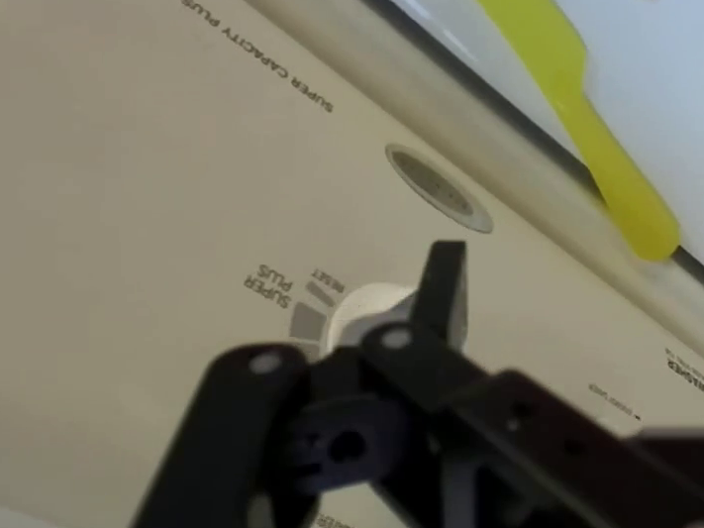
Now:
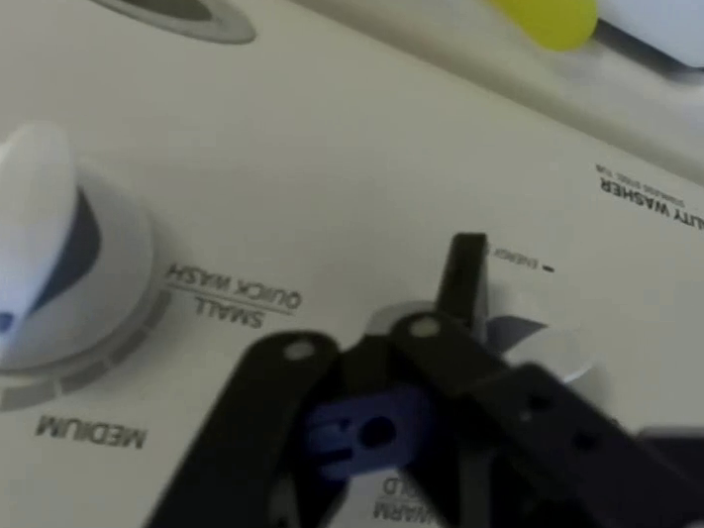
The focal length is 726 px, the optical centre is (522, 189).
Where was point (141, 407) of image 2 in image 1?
hidden
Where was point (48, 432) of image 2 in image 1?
hidden
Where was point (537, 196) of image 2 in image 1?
[632, 364]
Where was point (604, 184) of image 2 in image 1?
[669, 363]
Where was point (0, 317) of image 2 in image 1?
hidden
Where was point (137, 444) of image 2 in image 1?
hidden
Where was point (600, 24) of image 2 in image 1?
[678, 248]
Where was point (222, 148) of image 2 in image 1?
[476, 301]
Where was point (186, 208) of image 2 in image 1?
hidden
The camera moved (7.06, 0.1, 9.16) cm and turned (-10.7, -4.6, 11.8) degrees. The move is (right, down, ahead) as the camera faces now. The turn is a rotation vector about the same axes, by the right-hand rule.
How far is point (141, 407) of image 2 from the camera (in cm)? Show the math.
Match in image 1: hidden, so can't triangulate
Estimated depth ≈ 12.8 cm
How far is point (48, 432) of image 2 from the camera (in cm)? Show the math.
Match in image 1: hidden, so can't triangulate
Estimated depth ≈ 12.0 cm
